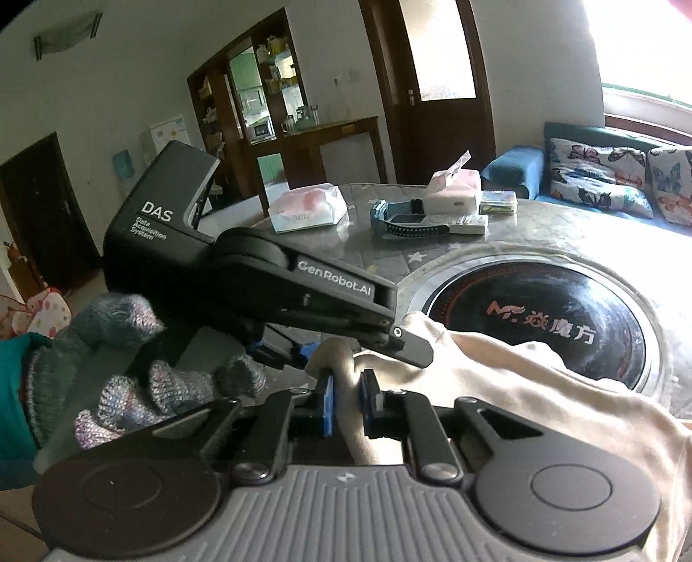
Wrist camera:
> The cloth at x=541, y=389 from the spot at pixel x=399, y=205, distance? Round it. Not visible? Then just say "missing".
About 39 cm.
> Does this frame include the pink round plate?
No.
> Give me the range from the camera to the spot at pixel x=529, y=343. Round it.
About 24 cm.
